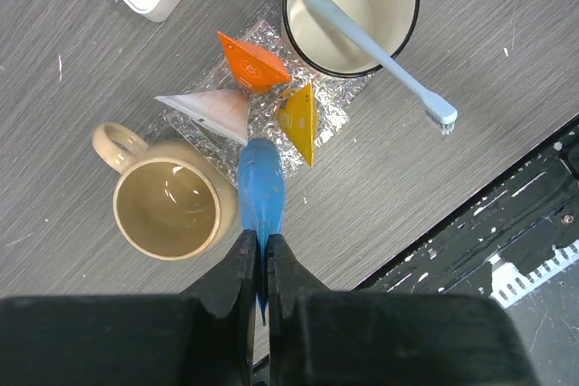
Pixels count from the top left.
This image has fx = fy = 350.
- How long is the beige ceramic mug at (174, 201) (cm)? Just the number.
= 12.9
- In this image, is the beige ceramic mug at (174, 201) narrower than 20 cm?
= yep
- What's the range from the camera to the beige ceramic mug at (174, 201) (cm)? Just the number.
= 35.2
